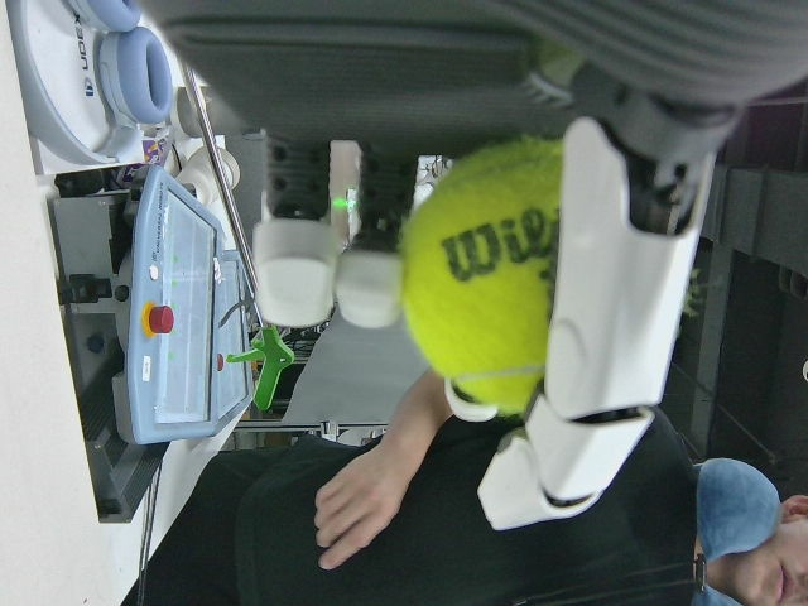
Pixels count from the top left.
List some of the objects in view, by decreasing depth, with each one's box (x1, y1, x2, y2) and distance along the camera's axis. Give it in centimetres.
1. metal rod: [182, 63, 264, 326], 85.6 cm
2. blue face mask: [692, 458, 781, 606], 83.8 cm
3. light blue control panel: [114, 167, 252, 444], 71.2 cm

